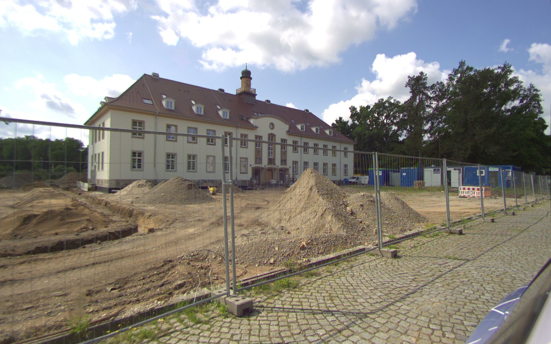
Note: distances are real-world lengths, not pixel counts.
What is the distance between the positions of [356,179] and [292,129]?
58.8 feet

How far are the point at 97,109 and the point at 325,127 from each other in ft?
146

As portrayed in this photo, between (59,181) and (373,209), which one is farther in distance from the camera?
(59,181)

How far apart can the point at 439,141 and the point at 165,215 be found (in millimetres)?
61090

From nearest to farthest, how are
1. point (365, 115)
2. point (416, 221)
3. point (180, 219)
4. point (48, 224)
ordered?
1. point (48, 224)
2. point (416, 221)
3. point (180, 219)
4. point (365, 115)

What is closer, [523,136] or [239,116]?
[239,116]

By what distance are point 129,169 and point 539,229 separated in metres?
36.6

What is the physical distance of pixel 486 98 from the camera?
5022 cm

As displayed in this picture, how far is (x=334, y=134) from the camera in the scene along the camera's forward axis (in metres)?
63.4

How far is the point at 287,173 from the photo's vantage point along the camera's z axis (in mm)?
52314

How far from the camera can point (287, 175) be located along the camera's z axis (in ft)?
165

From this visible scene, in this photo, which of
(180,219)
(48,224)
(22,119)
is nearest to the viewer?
(22,119)

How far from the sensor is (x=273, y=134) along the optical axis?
49960 millimetres

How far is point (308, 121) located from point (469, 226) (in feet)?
179

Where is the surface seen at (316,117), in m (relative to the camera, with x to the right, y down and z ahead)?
(10.59, -11.65, 67.20)

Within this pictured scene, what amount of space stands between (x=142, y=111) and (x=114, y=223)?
88.2 ft

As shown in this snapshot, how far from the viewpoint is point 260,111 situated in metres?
53.7

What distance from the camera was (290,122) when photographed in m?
56.6

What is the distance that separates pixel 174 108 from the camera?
39.8m

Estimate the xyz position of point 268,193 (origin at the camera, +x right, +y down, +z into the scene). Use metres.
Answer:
(-0.42, 2.85, 34.60)

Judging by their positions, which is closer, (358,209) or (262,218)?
(358,209)

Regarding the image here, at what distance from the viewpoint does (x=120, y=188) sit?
34.1 meters

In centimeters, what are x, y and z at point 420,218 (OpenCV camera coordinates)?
(638, 205, 1224)
